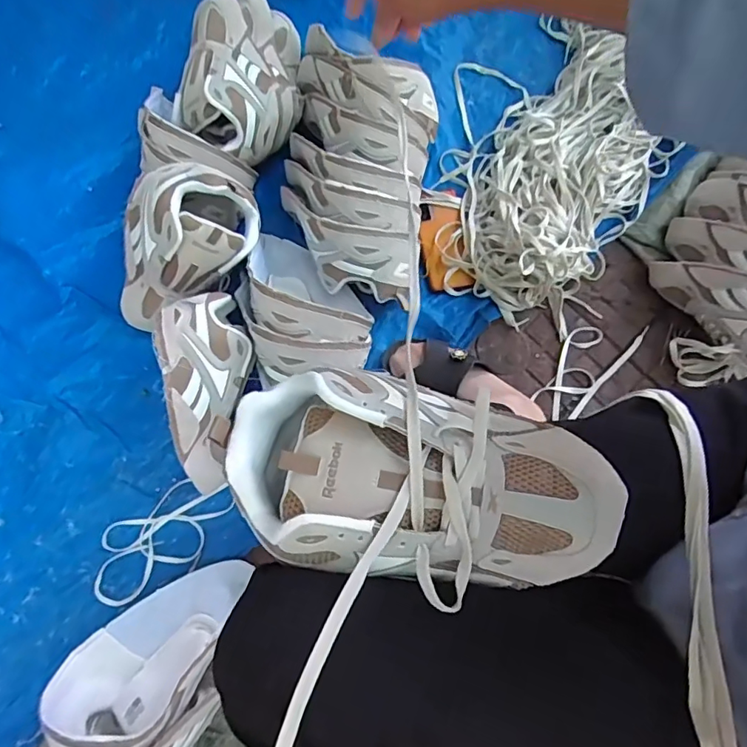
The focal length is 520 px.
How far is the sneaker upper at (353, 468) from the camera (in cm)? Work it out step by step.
Edges: (225, 460), (629, 496)
Physical size ≈ 25.8 cm
Apparent size = sqrt((629 - 225)^2 + (496 - 460)^2) = 406 px
Depth = focal length * physical size / apparent size = 520 * 25.8 / 406 = 33.0 cm
